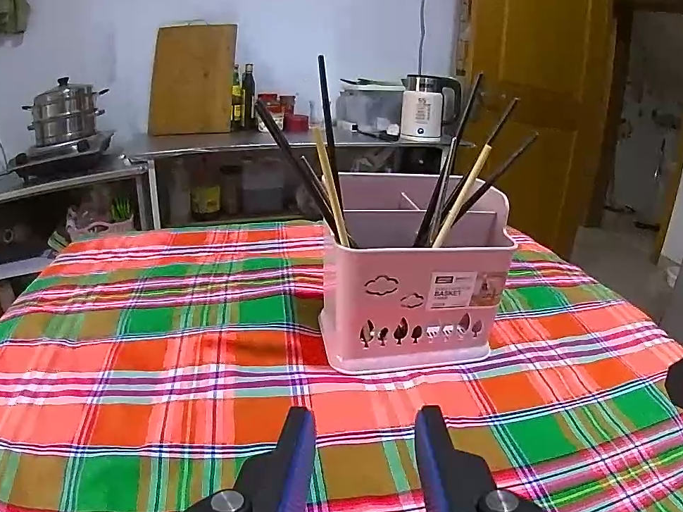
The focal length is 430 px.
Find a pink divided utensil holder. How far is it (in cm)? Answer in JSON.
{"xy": [398, 305], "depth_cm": 33.4}
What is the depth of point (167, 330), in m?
0.369
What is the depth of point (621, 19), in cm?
240.5
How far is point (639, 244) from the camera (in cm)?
299.6
